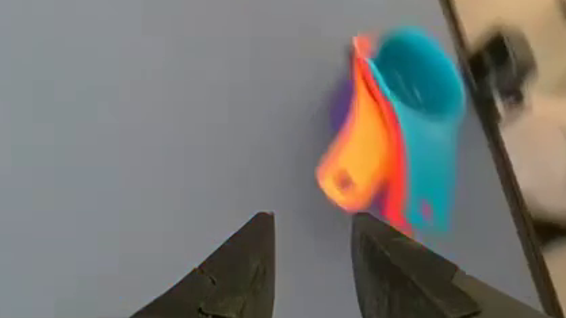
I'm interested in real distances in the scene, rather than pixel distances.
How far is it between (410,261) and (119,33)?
29.6cm

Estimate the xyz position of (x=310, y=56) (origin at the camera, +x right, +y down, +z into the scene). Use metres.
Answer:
(0.023, -0.085, 0.362)

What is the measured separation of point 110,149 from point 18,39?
101mm

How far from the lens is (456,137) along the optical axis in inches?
14.63

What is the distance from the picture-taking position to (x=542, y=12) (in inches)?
85.15

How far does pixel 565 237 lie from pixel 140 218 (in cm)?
72.8

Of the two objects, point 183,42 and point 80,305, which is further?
point 183,42

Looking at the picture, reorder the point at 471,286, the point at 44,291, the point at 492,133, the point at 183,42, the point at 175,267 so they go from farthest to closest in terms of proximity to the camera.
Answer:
1. the point at 492,133
2. the point at 183,42
3. the point at 175,267
4. the point at 44,291
5. the point at 471,286

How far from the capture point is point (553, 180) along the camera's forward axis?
73.8 cm

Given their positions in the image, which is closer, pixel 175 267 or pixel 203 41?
pixel 175 267

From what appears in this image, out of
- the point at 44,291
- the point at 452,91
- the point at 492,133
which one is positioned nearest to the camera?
the point at 44,291

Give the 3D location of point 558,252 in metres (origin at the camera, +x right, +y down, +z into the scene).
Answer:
(0.426, 0.144, 0.682)

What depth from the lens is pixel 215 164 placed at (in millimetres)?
293

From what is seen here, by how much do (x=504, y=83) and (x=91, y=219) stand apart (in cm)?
33.3

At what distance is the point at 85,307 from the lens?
231 millimetres

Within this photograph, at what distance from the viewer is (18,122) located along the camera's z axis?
263 mm

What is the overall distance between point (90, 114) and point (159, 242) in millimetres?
96

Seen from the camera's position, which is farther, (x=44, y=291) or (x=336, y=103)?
(x=336, y=103)

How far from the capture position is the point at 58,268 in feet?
0.772

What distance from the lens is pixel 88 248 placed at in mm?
245

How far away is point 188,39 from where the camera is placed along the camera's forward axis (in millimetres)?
331

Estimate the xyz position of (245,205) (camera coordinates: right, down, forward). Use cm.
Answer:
(-2.4, 3.0, 28.6)

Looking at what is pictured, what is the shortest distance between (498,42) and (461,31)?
7.9cm
